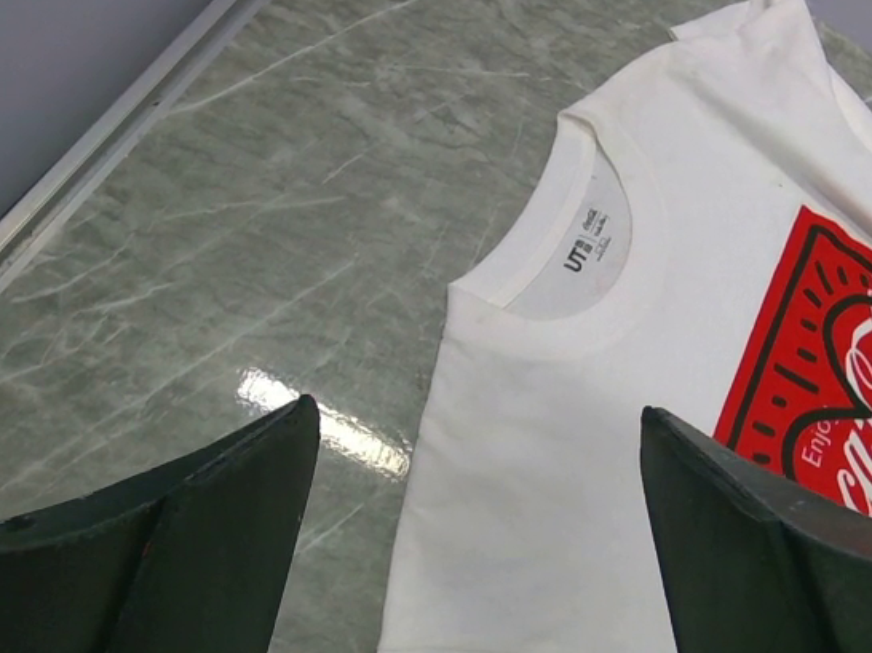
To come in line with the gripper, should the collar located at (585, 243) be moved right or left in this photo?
left
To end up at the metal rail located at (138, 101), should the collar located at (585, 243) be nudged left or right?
left
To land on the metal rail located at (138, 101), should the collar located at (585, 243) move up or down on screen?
up
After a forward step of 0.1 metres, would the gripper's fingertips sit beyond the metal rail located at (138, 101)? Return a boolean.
false
